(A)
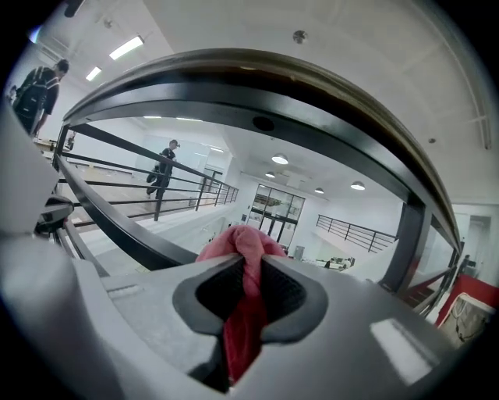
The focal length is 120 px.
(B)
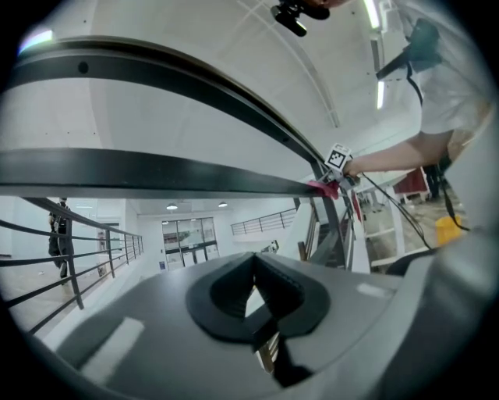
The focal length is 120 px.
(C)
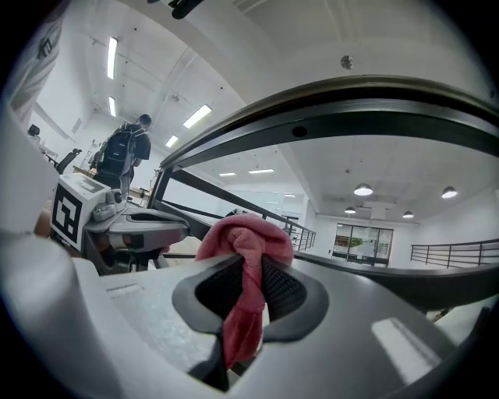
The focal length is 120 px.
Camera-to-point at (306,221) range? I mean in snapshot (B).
352 cm
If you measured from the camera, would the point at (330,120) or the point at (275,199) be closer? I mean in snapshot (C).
the point at (330,120)
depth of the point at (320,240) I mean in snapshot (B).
351 cm
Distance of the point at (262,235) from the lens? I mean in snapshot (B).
603 cm
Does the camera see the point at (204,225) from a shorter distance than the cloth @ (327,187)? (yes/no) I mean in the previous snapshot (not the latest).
no
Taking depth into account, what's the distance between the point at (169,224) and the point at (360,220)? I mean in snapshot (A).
627 cm
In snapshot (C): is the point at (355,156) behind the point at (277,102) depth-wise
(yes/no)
yes
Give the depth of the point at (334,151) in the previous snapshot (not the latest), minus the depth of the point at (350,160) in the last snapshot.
-213 cm
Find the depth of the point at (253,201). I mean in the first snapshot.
724 cm
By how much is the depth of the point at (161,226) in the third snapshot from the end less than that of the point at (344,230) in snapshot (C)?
395 cm
